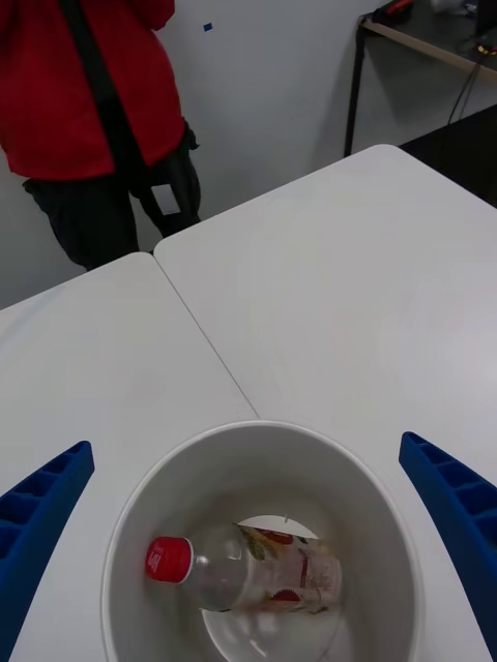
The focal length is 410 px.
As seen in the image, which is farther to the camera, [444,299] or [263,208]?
[263,208]

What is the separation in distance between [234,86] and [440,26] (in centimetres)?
79.1

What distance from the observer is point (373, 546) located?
32.1cm

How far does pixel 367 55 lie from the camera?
1754mm

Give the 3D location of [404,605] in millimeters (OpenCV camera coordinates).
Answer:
(104, 177, 261)

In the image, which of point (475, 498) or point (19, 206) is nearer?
point (475, 498)

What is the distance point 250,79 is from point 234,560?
170.8cm

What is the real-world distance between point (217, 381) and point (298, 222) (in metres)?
0.371

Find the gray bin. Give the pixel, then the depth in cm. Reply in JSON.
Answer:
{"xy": [362, 528], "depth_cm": 33.3}

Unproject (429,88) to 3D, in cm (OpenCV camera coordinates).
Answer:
(94.8, -126.2, 205.9)

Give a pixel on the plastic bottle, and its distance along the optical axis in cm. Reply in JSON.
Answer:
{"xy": [254, 568], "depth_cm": 33.5}

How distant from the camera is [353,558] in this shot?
371 millimetres

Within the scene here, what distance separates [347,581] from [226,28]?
1660 millimetres

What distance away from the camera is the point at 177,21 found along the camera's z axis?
4.325ft

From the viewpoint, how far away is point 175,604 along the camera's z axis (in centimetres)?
36.5

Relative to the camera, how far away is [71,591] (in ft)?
1.518

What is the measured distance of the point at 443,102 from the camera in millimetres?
2176

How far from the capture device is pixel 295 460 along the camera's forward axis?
0.357 m

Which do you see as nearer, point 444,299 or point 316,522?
point 316,522
